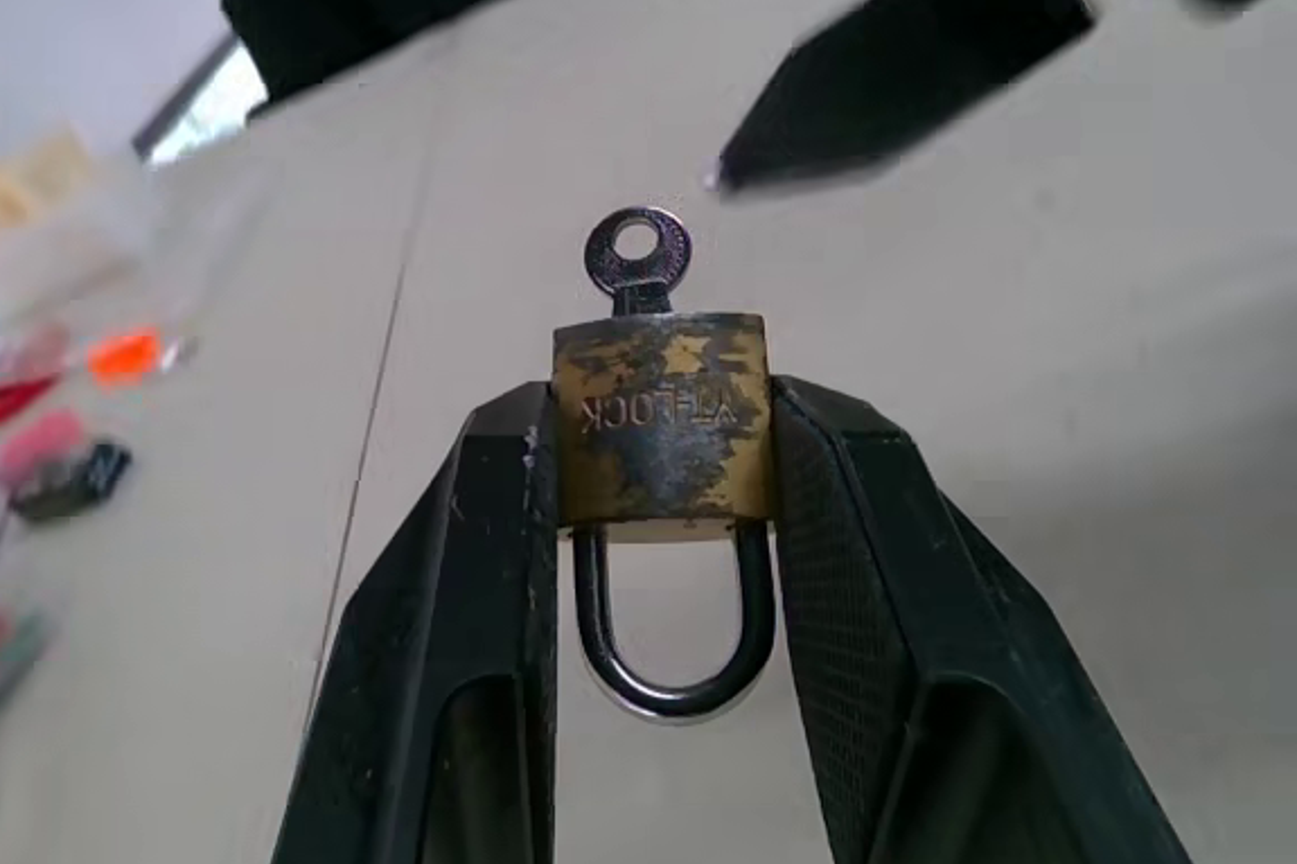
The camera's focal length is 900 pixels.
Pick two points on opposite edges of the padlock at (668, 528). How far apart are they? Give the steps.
Physical size ≈ 6.2 cm
Edge pixels: (652, 209), (678, 719)
Size in the image = √((678 - 652)² + (719 - 209)²) = 511 px
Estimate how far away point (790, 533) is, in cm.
8.8
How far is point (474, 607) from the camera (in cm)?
6.2
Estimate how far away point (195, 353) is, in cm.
41.5
